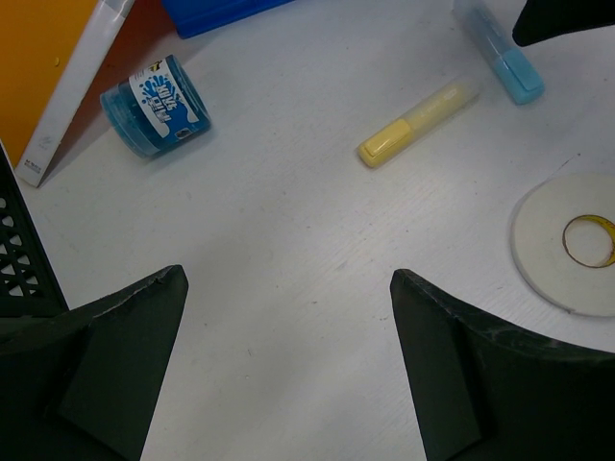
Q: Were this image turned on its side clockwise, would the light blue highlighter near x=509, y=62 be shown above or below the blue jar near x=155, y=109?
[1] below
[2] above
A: 1
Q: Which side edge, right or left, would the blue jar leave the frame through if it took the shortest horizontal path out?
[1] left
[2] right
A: 1
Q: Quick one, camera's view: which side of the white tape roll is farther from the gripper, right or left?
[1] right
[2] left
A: 1
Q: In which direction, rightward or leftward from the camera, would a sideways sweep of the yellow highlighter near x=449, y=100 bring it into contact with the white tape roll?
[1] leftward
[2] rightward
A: 2
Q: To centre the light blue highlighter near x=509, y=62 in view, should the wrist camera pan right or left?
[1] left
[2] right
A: 2
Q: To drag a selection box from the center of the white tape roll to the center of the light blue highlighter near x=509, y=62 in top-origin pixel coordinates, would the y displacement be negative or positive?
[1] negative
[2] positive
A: 1
